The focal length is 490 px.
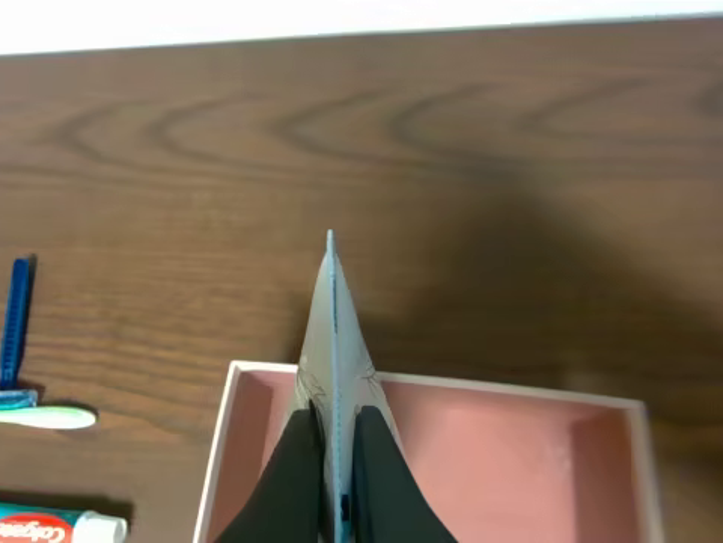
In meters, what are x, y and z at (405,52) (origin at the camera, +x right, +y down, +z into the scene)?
(0.038, -0.190, 0.424)

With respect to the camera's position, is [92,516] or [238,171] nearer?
[92,516]

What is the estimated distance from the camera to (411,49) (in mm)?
425

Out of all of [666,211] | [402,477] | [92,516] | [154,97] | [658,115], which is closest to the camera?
[402,477]

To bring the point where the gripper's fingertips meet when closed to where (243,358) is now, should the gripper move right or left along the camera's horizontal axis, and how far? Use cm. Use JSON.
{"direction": "left", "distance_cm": 7.6}

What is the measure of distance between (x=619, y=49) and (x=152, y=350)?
44.0cm

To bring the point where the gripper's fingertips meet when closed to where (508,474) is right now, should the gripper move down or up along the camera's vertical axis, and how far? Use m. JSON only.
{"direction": "down", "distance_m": 0.086}

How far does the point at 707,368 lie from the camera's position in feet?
1.03

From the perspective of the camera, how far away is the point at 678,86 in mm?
395

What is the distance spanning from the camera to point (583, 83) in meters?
0.40

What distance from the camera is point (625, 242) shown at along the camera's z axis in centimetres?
34.8

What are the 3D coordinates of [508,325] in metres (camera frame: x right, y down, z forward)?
(0.097, 0.036, 0.330)

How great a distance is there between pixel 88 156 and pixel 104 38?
123mm

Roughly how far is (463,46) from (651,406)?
31.3 cm

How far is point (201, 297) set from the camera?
34.8cm

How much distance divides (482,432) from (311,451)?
253 mm

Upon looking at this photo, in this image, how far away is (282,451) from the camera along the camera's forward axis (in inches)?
2.95

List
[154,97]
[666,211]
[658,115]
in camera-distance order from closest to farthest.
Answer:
[666,211] → [658,115] → [154,97]

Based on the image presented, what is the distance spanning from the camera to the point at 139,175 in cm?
39.1

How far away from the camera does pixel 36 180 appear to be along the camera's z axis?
0.40 m

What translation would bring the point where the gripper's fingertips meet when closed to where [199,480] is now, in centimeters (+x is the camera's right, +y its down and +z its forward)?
(-9.7, 9.7, 20.7)

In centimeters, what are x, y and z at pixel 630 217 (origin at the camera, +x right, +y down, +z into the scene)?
(19.1, -3.8, 35.5)

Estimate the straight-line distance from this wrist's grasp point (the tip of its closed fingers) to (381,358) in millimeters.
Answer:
233

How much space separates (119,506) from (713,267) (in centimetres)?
41.7

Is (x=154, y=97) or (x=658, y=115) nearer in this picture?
(x=658, y=115)

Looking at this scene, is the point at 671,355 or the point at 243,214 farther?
the point at 243,214

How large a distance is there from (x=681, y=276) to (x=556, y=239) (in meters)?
0.08
